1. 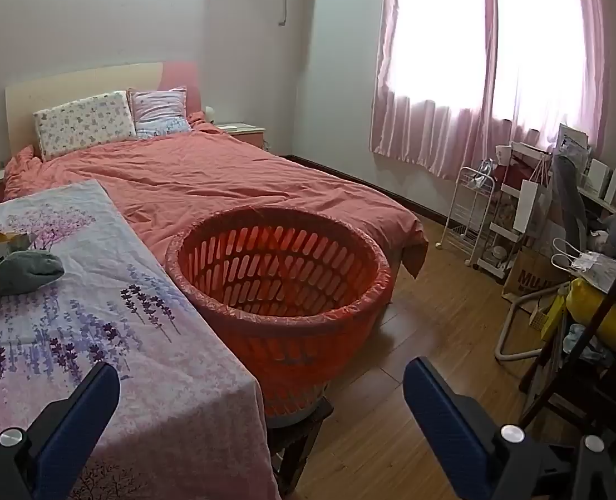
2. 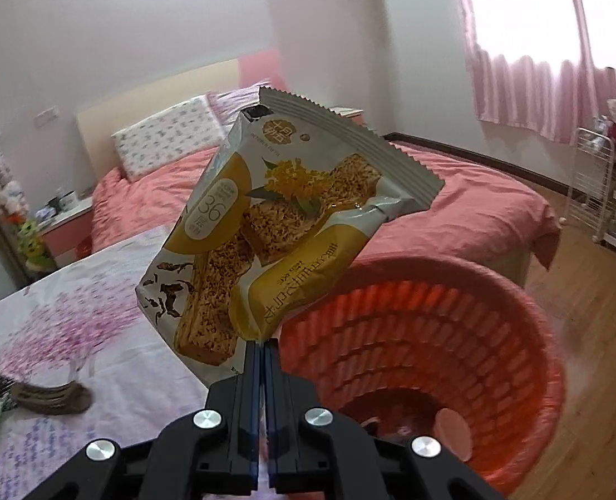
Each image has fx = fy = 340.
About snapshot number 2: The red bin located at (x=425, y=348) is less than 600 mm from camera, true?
yes

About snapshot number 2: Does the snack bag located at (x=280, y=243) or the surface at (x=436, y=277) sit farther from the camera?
Of the snack bag located at (x=280, y=243) and the surface at (x=436, y=277), the one with the larger depth is the surface at (x=436, y=277).

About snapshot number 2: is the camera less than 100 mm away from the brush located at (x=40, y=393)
no

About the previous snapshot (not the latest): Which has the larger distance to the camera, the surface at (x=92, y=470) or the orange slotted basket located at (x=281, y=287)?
Comparing the surface at (x=92, y=470) with the orange slotted basket located at (x=281, y=287), the object at greater depth is the orange slotted basket located at (x=281, y=287).

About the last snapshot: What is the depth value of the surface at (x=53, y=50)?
The surface at (x=53, y=50) sits 1429 mm from the camera.

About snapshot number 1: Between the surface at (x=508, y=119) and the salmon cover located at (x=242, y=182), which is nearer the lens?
Looking at the salmon cover located at (x=242, y=182) and the surface at (x=508, y=119), the camera sits closer to the salmon cover located at (x=242, y=182).

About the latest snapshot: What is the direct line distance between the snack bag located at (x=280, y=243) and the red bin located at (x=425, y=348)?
A string stretched from the snack bag located at (x=280, y=243) to the red bin located at (x=425, y=348) would measure 314 mm.

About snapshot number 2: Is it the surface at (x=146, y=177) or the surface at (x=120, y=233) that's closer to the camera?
Between the surface at (x=146, y=177) and the surface at (x=120, y=233), the lens is nearest to the surface at (x=120, y=233).

